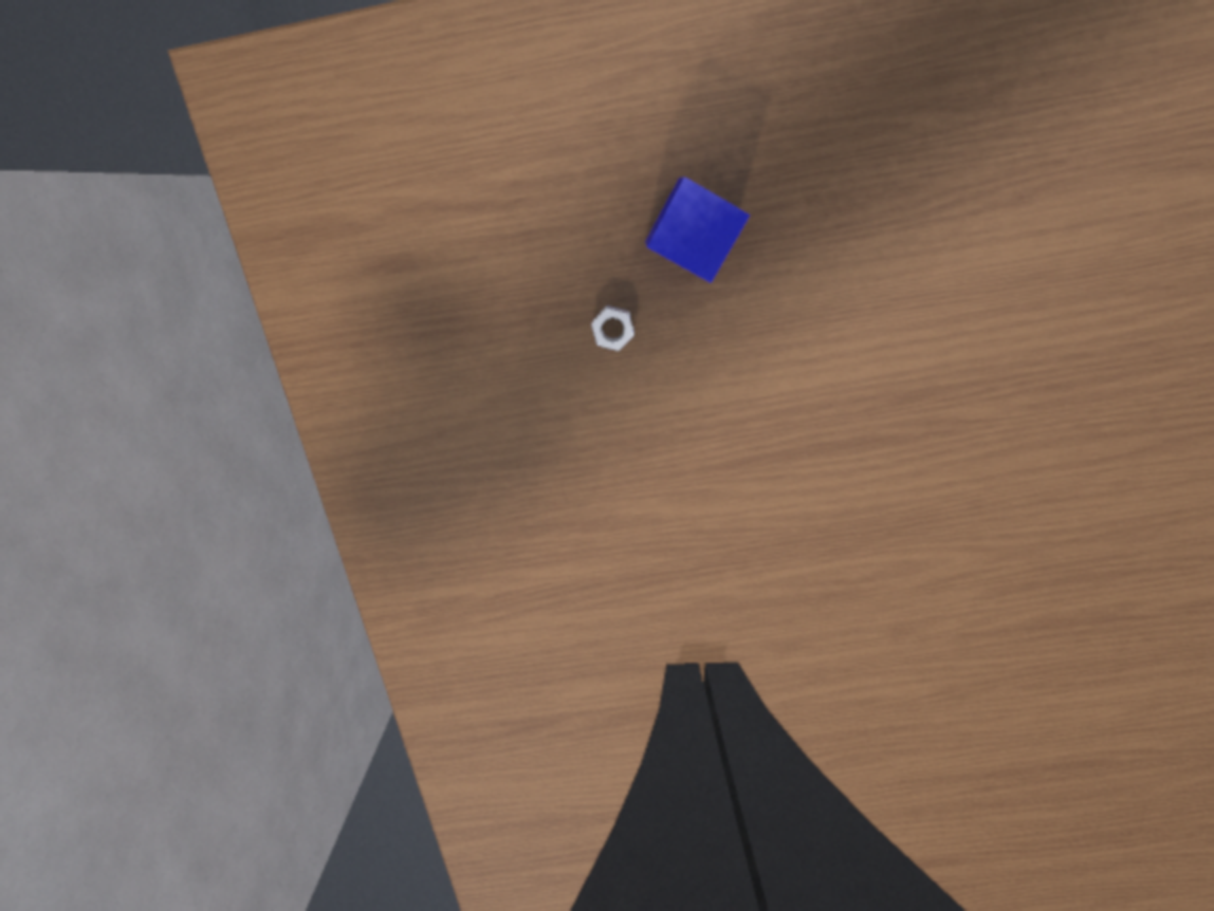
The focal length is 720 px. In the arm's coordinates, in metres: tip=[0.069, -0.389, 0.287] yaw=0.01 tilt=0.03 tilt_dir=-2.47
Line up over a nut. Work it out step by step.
Nut: at (613, 340)
Where the gripper would land: (640, 309)
Offset right in the image ≈ -0.014 m
Offset up in the image ≈ -0.015 m
Image right, in the arm's axes = (cos(yaw), sin(yaw)) = (cos(0.01), sin(0.01)) = (1.000, 0.010)
Image up, in the arm's axes = (-sin(yaw), cos(yaw)) = (-0.010, 1.000)
Move = offset right × image right + offset up × image up = -0.014 × (1.000, 0.010) + (-0.015) × (-0.010, 1.000) = (-0.014, -0.015) m
Goal = tip + move = (0.069, -0.389) + (-0.014, -0.015) = (0.055, -0.404) m
Length of the move = √((-0.014)² + (-0.015)²) = 0.021 m
Lined up before the move (within 0.02 m)? 0.021 ≥ 0.02, so no
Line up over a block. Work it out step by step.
Block: at (697, 228)
Where the gripper would land: (640, 309)
Offset right in the image ≈ 0.025 m
Offset up in the image ≈ 0.042 m
Image right, in the arm's axes = (cos(yaw), sin(yaw)) = (cos(0.01), sin(0.01)) = (1.000, 0.010)
Image up, in the arm's axes = (-sin(yaw), cos(yaw)) = (-0.010, 1.000)
Move = offset right × image right + offset up × image up = 0.025 × (1.000, 0.010) + 0.042 × (-0.010, 1.000) = (0.025, 0.042) m
Goal = tip + move = (0.069, -0.389) + (0.025, 0.042) = (0.094, -0.347) m
Length of the move = √(0.025² + 0.042²) = 0.049 m
Lined up before the move (within 0.02 m)? 0.049 ≥ 0.02, so no
